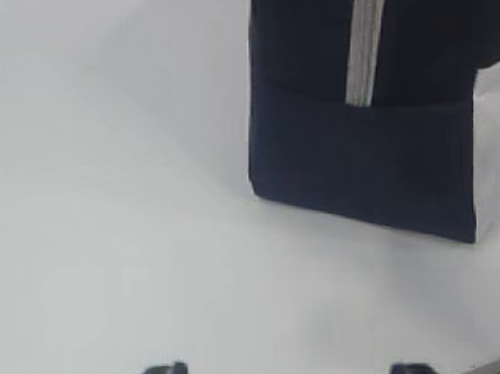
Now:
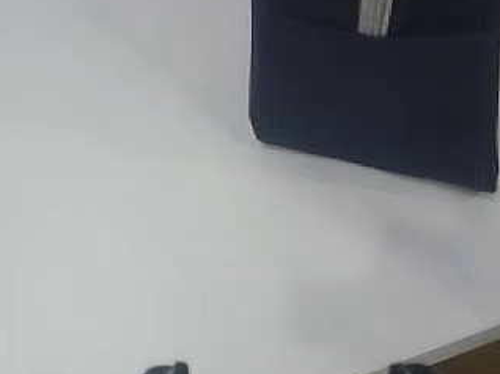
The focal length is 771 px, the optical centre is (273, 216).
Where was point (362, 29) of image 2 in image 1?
[349, 99]
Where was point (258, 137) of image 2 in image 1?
[257, 193]
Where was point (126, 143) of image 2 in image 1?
[135, 200]
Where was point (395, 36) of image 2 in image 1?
[378, 107]
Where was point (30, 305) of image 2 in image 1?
[48, 352]
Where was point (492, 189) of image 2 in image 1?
[472, 241]
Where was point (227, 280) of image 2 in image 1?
[229, 326]
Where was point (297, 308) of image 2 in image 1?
[295, 352]
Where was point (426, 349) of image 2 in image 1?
out of view
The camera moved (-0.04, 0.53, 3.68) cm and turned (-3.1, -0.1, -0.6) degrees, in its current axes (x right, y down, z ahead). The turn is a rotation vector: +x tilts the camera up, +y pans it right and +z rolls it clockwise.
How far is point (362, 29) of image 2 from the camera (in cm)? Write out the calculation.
Same point in image 1: (349, 99)
Lens distortion: small
Without the rotation = (349, 99) rotated by (3.1, 0.1, 0.6) degrees = (353, 57)
Shift in y = 57 - 29 = 28 px
Pixels from centre = 57 - 216 = -159 px
Depth = (focal length · move down - pixels from centre · move ahead) / shift = (771 · 0.53 - (-159) · 3.68) / 28 = (408.63 - (-585.12)) / 28 = 993.75 / 28 = 35.5 cm
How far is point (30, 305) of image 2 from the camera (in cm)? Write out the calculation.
Same point in image 1: (48, 352)
Lens distortion: small
Without the rotation = (48, 352) rotated by (3.1, 0.1, 0.6) degrees = (50, 307)
Shift in x = 50 - 30 = 20 px
Pixels from centre = 50 - 273 = -223 px
Depth = (focal length · move right - pixels from centre · move ahead) / shift = (771 · (-0.04) - (-223) · 3.68) / 20 = (-30.84 - (-820.64)) / 20 = 789.8 / 20 = 39.5 cm
